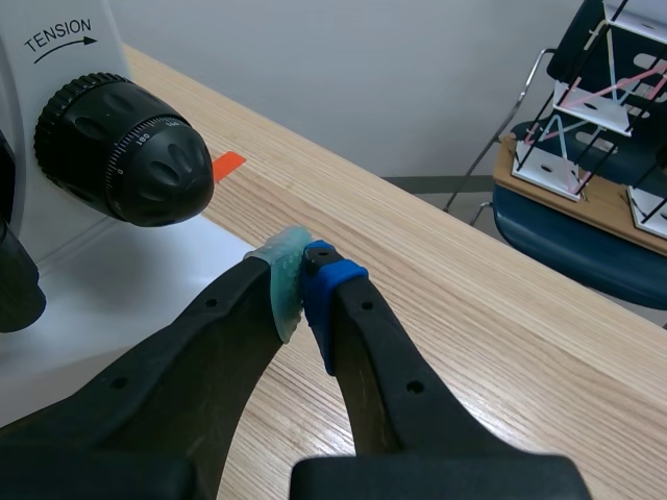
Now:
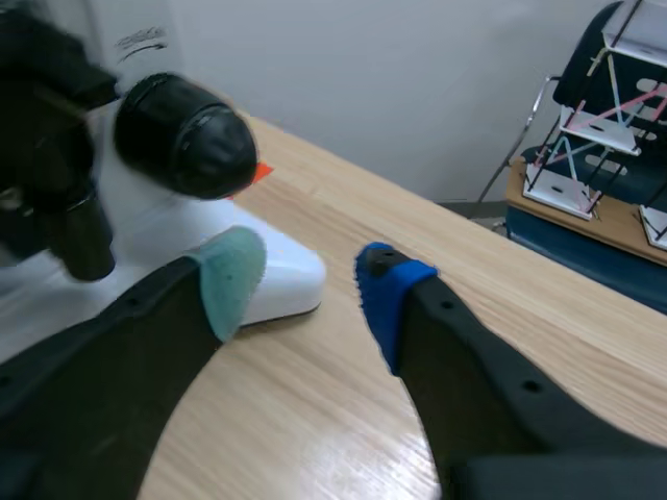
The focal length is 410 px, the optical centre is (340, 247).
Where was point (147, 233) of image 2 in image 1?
[92, 254]
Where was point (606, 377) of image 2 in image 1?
[590, 394]
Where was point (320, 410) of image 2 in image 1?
[290, 440]
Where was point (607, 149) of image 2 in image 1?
[599, 128]
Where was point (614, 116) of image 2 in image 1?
[609, 94]
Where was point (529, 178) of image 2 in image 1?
[519, 156]
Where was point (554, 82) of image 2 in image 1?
[549, 55]
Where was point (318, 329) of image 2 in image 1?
[290, 347]
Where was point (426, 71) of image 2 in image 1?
[417, 39]
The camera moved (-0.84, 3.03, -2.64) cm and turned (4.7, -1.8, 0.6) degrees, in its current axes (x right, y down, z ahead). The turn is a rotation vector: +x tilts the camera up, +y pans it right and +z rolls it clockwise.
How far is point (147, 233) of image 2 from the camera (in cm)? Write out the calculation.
In image 1: (92, 254)
Lens distortion: small
Without the rotation = (92, 254) rotated by (-4.7, 1.8, -0.6) degrees = (108, 290)
Disparity in y = 290 - 233 = 57 px
Pixels from centre = 290 - 247 = 43 px
Depth = (focal length * move down - pixels from centre * move ahead) / disparity = (410 * 3.03 - 43 * (-2.64)) / 57 = (1242.3 - (-113.52)) / 57 = 1355.82 / 57 = 23.8 cm
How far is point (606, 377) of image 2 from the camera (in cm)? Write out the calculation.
In image 1: (590, 394)
Lens distortion: small
Without the rotation = (590, 394) rotated by (-4.7, 1.8, -0.6) degrees = (619, 434)
Disparity in y = 434 - 377 = 57 px
Pixels from centre = 434 - 247 = 187 px
Depth = (focal length * move down - pixels from centre * move ahead) / disparity = (410 * 3.03 - 187 * (-2.64)) / 57 = (1242.3 - (-493.68)) / 57 = 1735.98 / 57 = 30.5 cm
